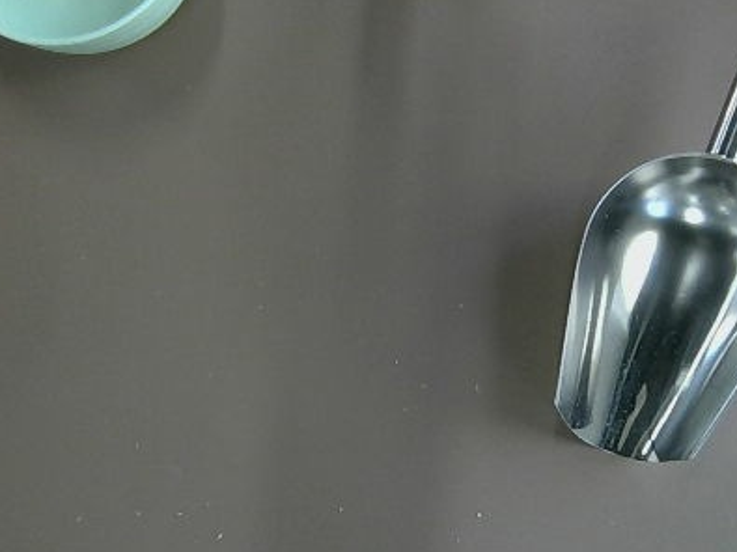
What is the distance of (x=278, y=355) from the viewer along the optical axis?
1.500 feet

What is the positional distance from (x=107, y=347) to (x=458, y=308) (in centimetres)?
18.9

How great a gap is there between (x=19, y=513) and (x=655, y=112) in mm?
395

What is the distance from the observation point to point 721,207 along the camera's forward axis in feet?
1.288

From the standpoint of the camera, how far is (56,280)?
486 mm

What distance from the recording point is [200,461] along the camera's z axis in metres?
0.457

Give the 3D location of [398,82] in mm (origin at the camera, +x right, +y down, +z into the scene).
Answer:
(16, -102, 464)

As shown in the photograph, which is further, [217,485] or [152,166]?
[152,166]

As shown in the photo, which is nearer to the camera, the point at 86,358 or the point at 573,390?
the point at 573,390

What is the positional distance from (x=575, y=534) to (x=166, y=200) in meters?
0.277

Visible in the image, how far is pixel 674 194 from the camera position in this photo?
398 mm

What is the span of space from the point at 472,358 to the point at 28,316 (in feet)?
0.795

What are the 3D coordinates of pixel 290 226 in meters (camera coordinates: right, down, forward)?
(-0.041, -0.026, 0.465)

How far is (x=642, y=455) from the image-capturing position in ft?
1.321

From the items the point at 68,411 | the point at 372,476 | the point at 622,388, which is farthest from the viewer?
the point at 68,411

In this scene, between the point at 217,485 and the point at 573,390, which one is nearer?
the point at 573,390

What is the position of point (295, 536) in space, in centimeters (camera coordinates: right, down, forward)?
(-3.7, 13.4, 44.3)

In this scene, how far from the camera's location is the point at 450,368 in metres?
0.439

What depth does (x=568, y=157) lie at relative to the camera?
17.40 inches

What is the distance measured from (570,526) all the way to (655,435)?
64mm

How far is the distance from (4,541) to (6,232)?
0.167 m

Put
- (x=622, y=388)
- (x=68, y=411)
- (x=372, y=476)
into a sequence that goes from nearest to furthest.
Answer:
1. (x=622, y=388)
2. (x=372, y=476)
3. (x=68, y=411)

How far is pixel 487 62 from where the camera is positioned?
0.457 m
